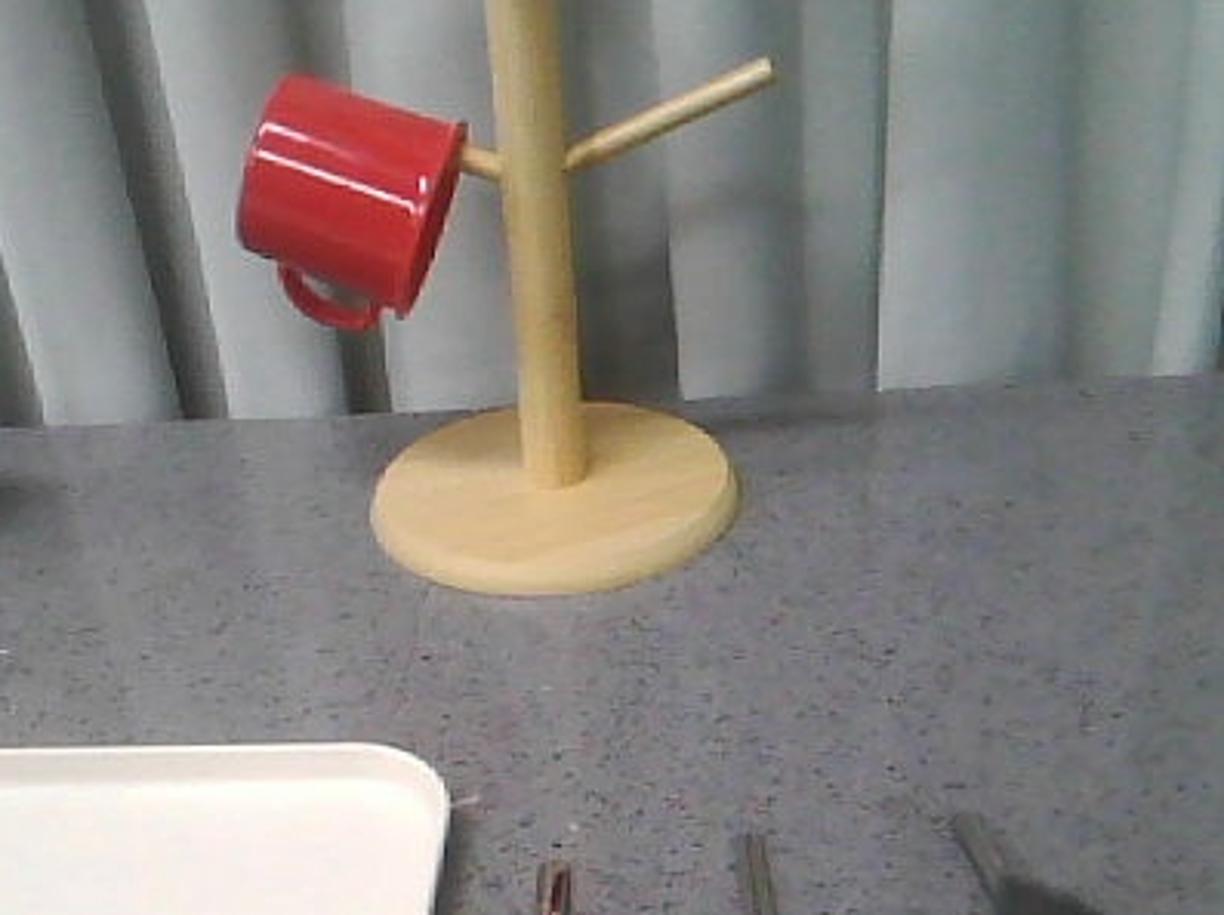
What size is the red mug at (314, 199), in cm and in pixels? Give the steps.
Actual span ≈ 7.1 cm
Endpoints: (243, 177), (435, 236)
Span in pixels = sqrt((435 - 243)^2 + (236 - 177)^2) = 201 px
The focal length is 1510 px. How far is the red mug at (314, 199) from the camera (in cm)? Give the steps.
Depth = focal length * actual span / span in pixels = 1510 * 7.1 / 201 = 53.3 cm
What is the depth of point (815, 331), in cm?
69.5
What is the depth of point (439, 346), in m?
0.71
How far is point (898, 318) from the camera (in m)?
0.68
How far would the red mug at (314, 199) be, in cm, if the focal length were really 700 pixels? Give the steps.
Depth = focal length * actual span / span in pixels = 700 * 7.1 / 201 = 24.7 cm
